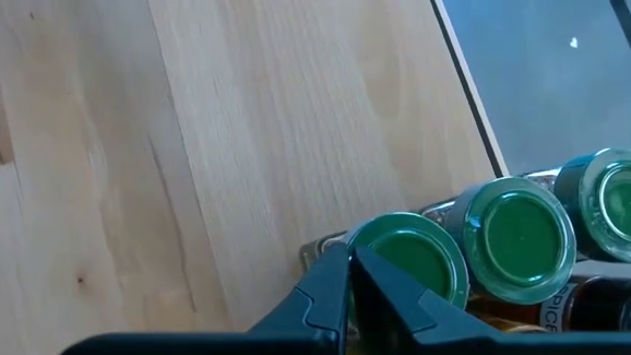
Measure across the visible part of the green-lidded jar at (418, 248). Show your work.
Actual size ≈ 3.6 cm
Edges: (371, 221), (468, 277)
Size in the image = √((468 - 371)² + (277 - 221)²) = 112 px
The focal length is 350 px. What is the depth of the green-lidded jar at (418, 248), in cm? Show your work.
Depth = focal length × actual size / size in the image = 350 × 3.6 / 112 = 11.2 cm
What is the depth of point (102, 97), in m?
0.255
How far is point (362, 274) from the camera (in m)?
0.087
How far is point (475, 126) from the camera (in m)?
0.249
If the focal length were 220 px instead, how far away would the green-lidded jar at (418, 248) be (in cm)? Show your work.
Depth = focal length × actual size / size in the image = 220 × 3.6 / 112 = 7.1 cm
